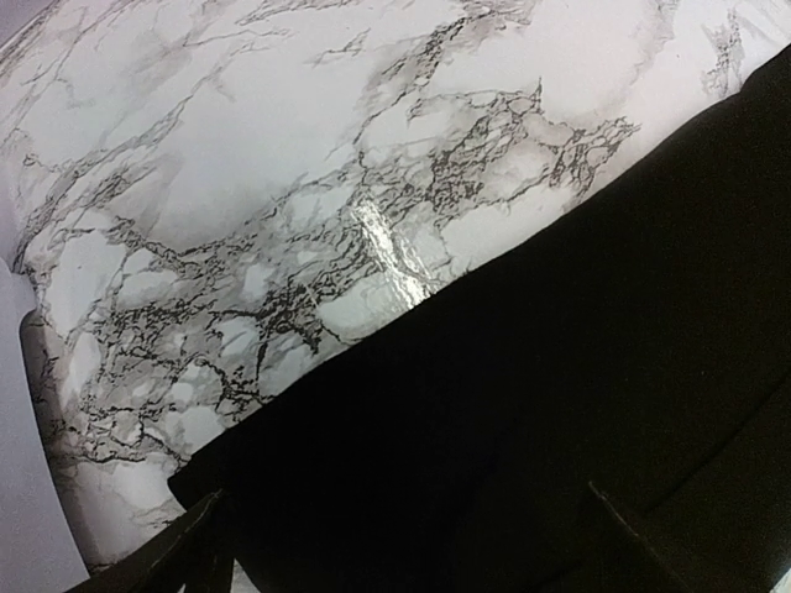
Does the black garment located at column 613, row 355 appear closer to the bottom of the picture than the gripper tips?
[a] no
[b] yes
[a] no
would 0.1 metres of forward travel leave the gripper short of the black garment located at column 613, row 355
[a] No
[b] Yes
[a] No
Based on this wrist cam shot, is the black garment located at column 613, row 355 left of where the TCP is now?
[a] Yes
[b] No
[b] No
